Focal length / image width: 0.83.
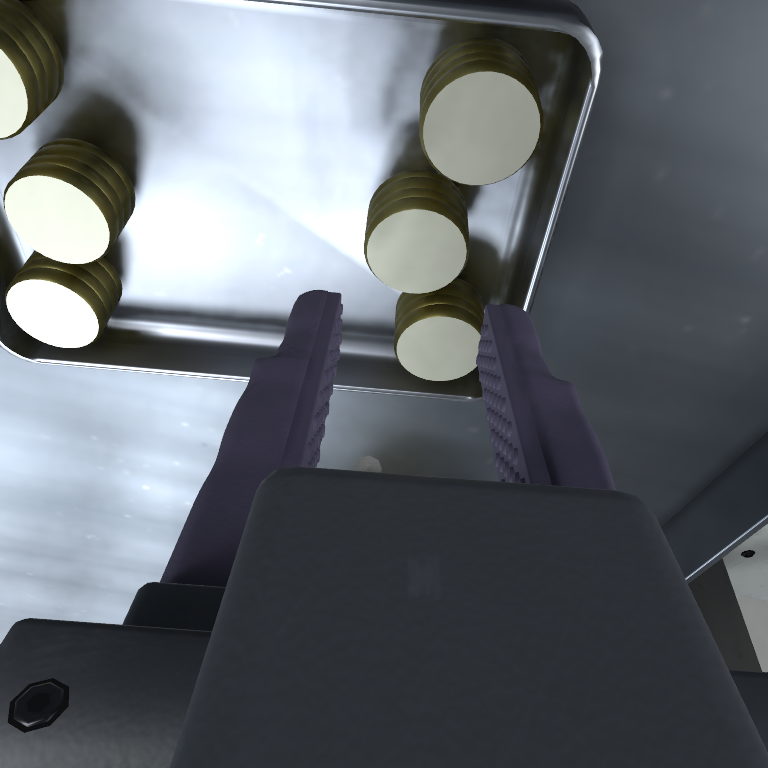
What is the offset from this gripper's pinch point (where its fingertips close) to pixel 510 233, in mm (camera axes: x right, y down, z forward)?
(31, -30, 26)

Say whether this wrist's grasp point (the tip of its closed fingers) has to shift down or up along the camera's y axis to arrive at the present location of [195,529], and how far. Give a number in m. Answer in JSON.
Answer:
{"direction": "down", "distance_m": 0.034}

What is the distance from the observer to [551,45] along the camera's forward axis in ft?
0.513

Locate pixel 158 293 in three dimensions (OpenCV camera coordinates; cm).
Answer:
(-7.6, -3.0, 21.8)

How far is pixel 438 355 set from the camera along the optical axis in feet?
0.668

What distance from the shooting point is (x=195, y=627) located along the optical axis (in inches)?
2.82

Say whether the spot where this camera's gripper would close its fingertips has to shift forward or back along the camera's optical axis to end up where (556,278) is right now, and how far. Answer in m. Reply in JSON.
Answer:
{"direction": "forward", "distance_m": 0.041}

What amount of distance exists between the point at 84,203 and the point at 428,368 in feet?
0.358

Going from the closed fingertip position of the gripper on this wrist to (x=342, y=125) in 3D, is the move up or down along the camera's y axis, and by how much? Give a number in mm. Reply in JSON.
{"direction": "up", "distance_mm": 55}

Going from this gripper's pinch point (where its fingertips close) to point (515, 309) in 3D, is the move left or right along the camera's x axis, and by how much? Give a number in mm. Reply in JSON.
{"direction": "right", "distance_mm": 25}

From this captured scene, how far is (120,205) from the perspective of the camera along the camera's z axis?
0.181m

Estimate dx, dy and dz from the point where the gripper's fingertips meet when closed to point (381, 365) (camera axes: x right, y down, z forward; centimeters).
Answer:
(-0.8, 0.8, 5.9)

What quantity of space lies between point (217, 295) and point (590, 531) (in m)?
0.189

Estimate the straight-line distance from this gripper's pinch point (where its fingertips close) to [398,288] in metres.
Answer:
0.022

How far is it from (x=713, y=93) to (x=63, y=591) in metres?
0.407

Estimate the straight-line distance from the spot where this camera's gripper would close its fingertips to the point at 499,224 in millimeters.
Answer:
50

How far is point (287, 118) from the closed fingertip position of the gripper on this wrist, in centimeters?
6.5

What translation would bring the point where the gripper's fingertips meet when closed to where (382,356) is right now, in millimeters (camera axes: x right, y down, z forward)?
(-8, 5, 61)

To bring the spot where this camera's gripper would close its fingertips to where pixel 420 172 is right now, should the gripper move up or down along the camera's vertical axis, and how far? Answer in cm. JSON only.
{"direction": "up", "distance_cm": 4.4}

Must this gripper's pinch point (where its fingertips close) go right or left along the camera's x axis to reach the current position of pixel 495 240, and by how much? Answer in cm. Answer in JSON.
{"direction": "right", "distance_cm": 2.7}
